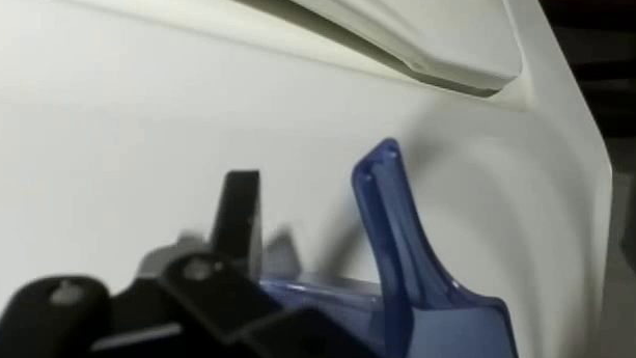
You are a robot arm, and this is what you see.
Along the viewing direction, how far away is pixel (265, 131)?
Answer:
Roughly 239 mm from the viewpoint.
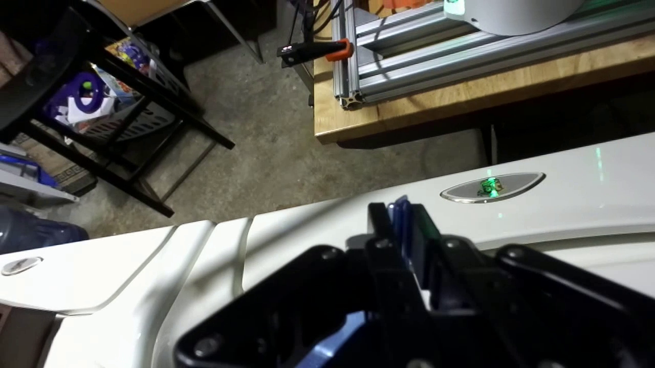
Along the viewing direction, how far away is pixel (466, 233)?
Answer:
Roughly 337 mm from the viewpoint.
